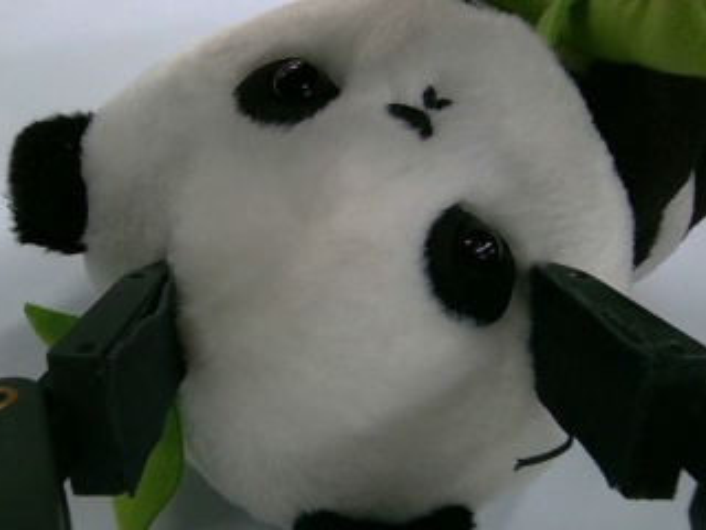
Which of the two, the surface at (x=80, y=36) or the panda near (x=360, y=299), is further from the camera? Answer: the surface at (x=80, y=36)
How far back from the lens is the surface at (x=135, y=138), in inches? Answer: 3.5 inches
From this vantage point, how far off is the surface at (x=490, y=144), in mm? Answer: 83 millimetres
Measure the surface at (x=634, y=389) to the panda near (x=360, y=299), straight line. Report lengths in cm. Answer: 4.2 centimetres
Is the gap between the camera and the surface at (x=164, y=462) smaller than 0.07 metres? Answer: no
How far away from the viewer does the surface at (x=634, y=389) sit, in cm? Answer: 6.6 centimetres
